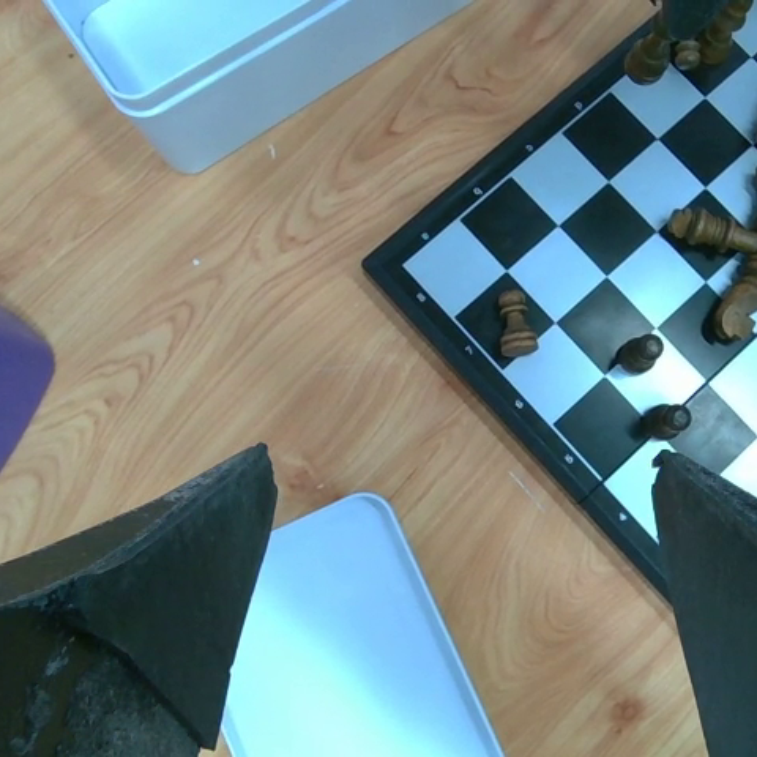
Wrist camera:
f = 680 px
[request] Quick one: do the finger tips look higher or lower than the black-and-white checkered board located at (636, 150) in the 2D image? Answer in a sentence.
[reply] The finger tips are lower in the 2D image.
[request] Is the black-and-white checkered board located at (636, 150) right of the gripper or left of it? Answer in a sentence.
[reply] Relative to the end effector, the black-and-white checkered board located at (636, 150) falls on the right.
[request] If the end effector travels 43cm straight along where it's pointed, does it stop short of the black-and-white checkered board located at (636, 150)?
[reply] No
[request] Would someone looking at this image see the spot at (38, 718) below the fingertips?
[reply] Yes.
